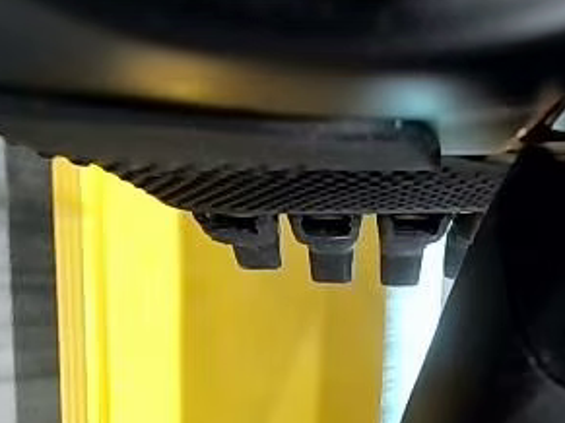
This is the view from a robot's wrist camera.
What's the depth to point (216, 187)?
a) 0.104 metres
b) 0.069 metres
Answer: a)
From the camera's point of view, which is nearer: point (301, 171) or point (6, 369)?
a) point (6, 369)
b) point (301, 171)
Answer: b)
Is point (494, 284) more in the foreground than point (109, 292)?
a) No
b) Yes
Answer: b)
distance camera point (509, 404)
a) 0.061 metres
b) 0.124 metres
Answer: a)
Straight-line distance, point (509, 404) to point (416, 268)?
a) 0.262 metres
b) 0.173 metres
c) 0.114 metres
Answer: c)
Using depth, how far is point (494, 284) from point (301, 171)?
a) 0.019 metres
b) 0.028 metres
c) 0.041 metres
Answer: c)
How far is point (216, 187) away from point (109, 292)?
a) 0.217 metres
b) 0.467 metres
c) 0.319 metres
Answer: b)
